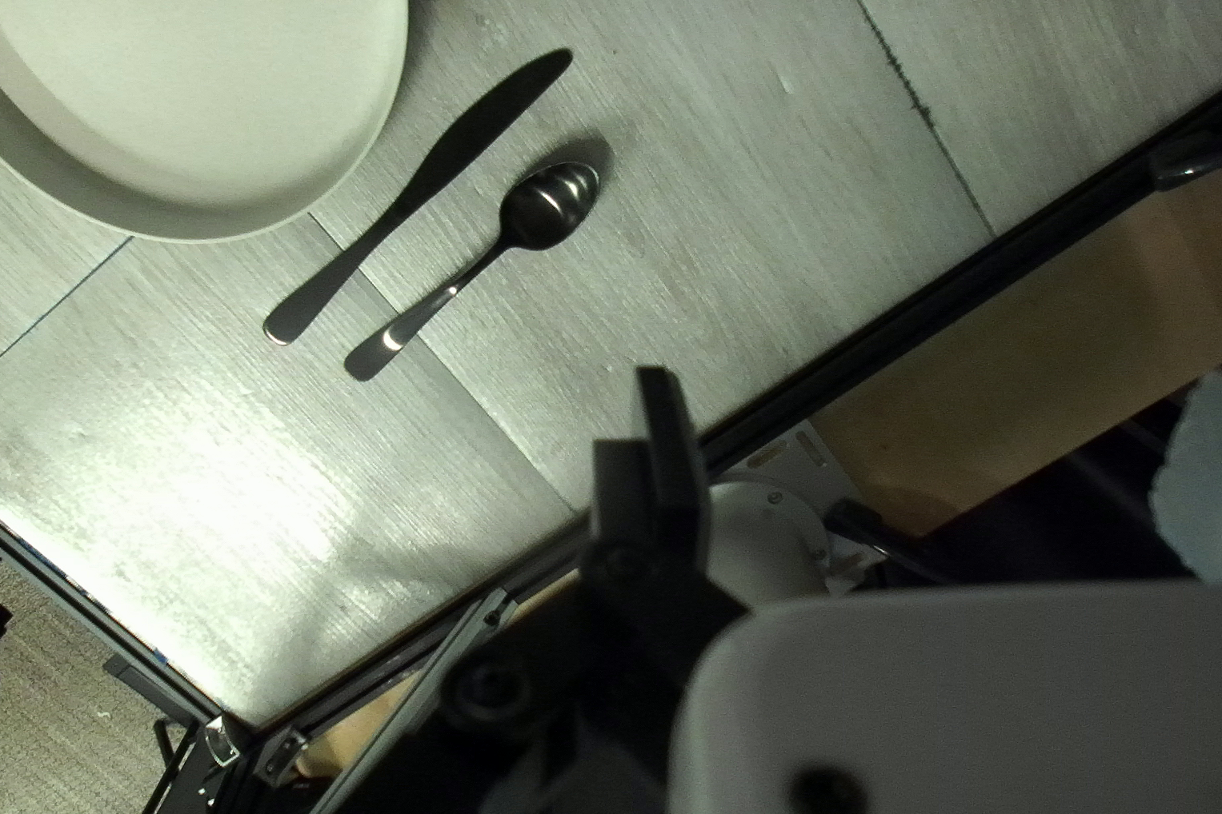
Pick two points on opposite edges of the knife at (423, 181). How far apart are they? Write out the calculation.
True size ~ 23.9 cm
Endpoints: (268, 336), (557, 49)
Size in the image = sqrt((557 - 268)**2 + (336 - 49)**2) = 407 px
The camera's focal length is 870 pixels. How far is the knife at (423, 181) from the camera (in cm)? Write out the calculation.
Depth = focal length * true size / size in the image = 870 * 23.9 / 407 = 51.1 cm
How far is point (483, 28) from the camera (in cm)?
45.9
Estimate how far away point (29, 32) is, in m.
0.454
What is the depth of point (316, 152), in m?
0.479
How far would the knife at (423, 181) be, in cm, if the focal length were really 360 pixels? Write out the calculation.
Depth = focal length * true size / size in the image = 360 * 23.9 / 407 = 21.1 cm
